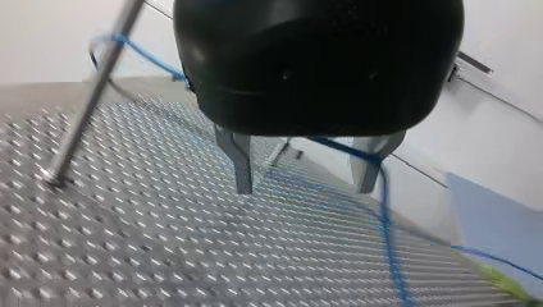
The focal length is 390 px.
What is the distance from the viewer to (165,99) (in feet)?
1.942

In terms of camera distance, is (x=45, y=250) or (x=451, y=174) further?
(x=451, y=174)

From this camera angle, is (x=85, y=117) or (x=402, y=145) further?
(x=402, y=145)

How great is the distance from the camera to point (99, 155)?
360 mm

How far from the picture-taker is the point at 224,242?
13.67 inches

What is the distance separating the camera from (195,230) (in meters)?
0.338

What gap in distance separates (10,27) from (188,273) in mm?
1413

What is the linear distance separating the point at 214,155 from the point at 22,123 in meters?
0.220

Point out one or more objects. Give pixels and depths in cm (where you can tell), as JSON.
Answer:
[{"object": "blue cable", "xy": [386, 216]}, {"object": "upright post", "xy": [96, 90], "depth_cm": 26.8}]

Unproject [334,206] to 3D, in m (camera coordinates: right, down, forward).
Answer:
(0.089, 0.062, 0.587)

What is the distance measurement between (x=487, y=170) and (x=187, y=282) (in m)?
1.340

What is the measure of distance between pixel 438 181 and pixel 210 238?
981 millimetres

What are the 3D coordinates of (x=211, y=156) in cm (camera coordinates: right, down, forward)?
(-8.2, -1.1, 49.8)

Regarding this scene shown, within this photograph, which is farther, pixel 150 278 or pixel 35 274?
pixel 150 278

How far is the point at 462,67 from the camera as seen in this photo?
50.56 inches

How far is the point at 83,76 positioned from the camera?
129.5 centimetres

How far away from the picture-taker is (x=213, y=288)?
11.41 inches

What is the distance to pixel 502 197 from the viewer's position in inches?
46.11
